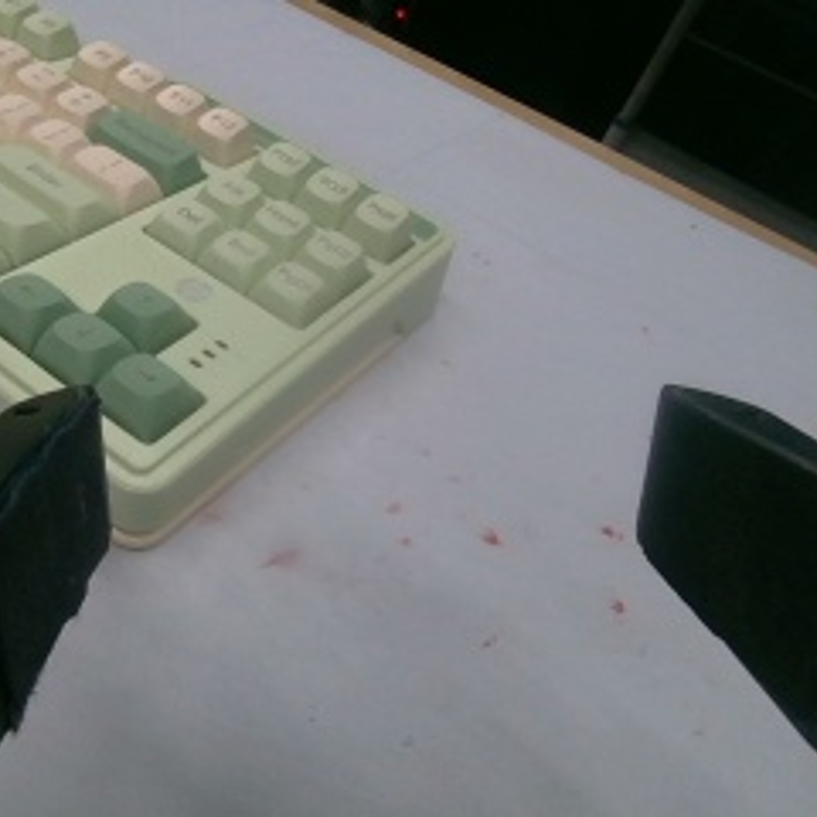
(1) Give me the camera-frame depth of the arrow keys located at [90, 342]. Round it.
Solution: About 17 centimetres from the camera.
